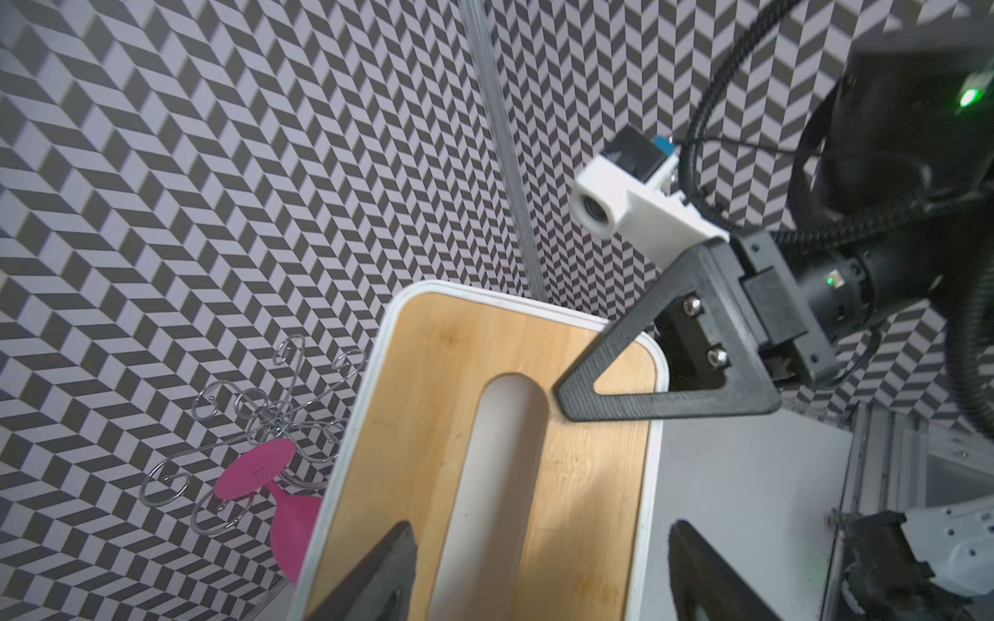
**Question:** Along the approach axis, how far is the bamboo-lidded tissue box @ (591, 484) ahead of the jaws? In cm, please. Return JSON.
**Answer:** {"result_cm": 2.5}

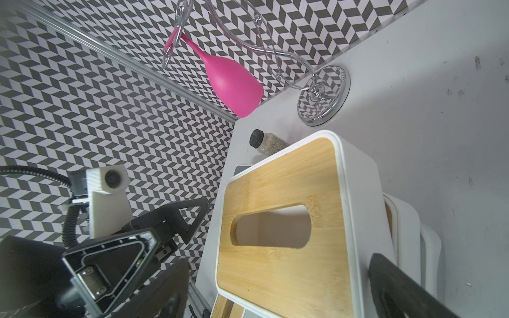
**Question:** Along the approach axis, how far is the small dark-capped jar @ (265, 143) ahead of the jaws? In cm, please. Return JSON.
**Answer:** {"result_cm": 35.0}

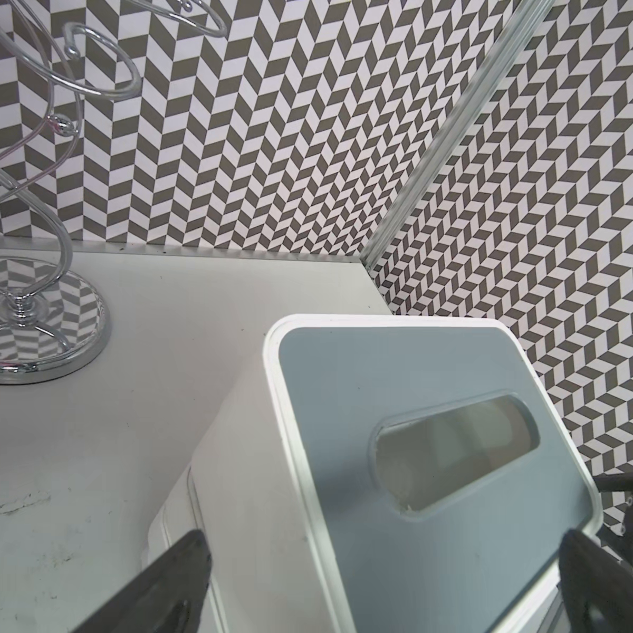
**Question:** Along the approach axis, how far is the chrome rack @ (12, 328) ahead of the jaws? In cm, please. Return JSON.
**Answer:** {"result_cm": 26.2}

